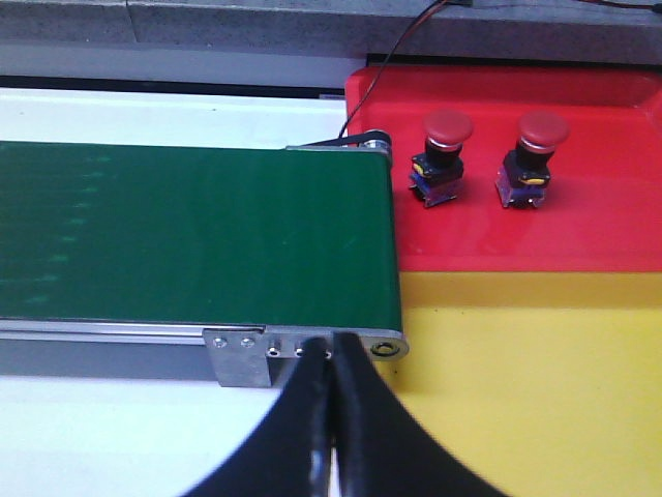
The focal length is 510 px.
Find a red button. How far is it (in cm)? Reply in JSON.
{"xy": [449, 126], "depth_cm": 38.1}
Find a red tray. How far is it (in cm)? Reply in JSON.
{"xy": [598, 220], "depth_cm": 42.4}
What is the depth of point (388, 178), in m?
0.36
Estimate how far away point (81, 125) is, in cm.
49.8
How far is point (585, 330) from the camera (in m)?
0.36
